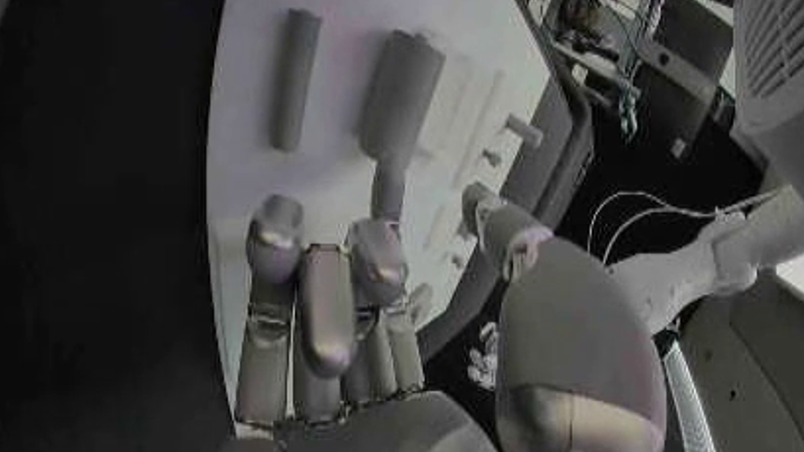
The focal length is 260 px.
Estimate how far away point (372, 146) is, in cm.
14.0
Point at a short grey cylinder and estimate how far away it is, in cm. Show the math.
Position in the image: (301, 32)
Endpoints: (280, 148), (305, 10)
Size in the image = sqrt((305 - 280)^2 + (148 - 10)^2) = 140 px
Actual size ≈ 5.0 cm
Depth = focal length * actual size / size in the image = 260 * 5.0 / 140 = 9.3 cm
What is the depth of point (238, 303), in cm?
13.9
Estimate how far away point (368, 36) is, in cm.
12.3
